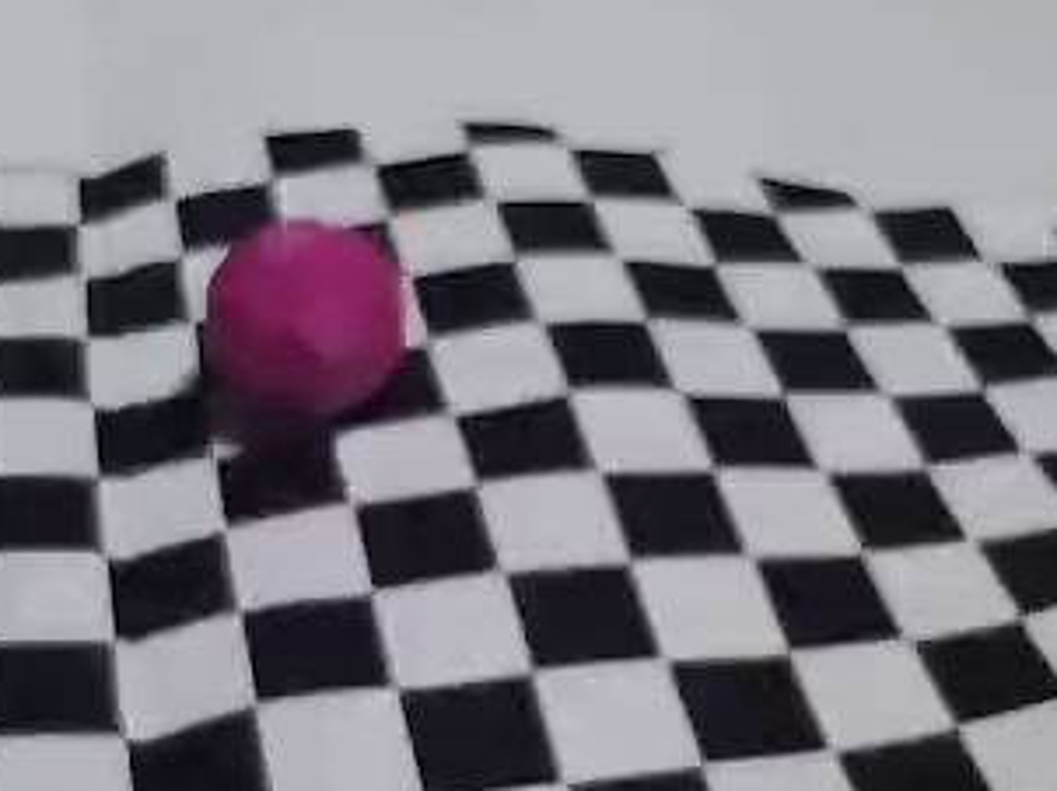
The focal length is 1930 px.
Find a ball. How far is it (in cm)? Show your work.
Position in the image: (306, 302)
Edge pixels: (304, 222), (304, 418)
Span in the image = 418 - 222 = 196 px
Real span: about 3.2 cm
Distance = focal length * real span / span in the image = 1930 * 3.2 / 196 = 31.5 cm
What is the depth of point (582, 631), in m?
0.284
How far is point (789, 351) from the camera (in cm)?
34.2
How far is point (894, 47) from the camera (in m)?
0.439
